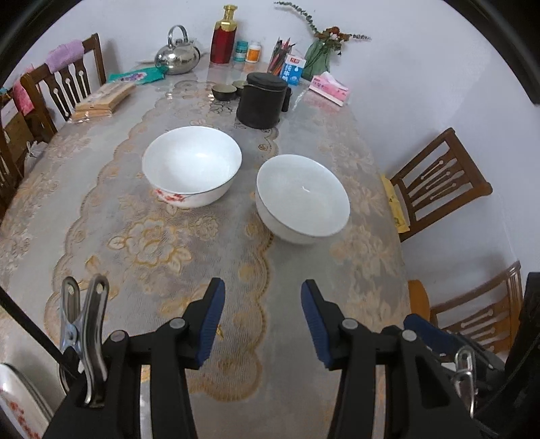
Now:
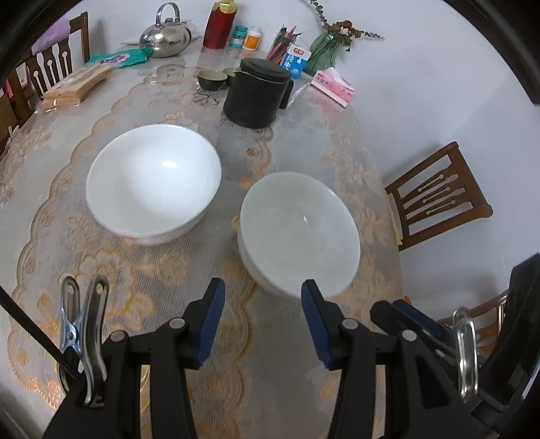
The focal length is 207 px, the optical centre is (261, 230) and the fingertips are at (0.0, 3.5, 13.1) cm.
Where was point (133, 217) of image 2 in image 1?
[175, 193]
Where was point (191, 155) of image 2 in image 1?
[217, 147]
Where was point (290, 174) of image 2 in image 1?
[290, 155]
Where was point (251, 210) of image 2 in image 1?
[263, 182]
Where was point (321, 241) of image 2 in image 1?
[318, 201]
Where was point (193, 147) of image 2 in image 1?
[218, 141]
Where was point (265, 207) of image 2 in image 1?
[273, 178]
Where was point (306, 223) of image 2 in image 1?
[305, 189]
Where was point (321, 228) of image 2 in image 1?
[317, 192]
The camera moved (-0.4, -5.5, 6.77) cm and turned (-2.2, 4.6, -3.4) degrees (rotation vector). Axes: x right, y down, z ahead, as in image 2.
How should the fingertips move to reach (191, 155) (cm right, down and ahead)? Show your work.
Same point in image 1: (217, 147)
Lens distortion: too large to triangulate
Depth ≈ 19.1 cm
Right of the camera ≈ -7.1 cm
Down from the camera ≈ -7.6 cm
From the fingertips = (right, down, depth) − fingertips = (-7.1, -7.6, 19.1) − (0.0, 3.5, 13.1) = (-7.1, -11.1, 6.0) cm
If I closed now, would that point be between the fingertips? no
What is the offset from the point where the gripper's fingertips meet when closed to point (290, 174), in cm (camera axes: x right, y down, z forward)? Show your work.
Same point in image 1: (290, 155)
Lens distortion: too large to triangulate
Depth ≈ 20.1 cm
Right of the camera ≈ 2.9 cm
Down from the camera ≈ -5.7 cm
From the fingertips = (right, down, depth) − fingertips = (2.9, -5.7, 20.1) − (0.0, 3.5, 13.1) = (2.9, -9.2, 7.0) cm
If I closed now, would that point be between the fingertips? no
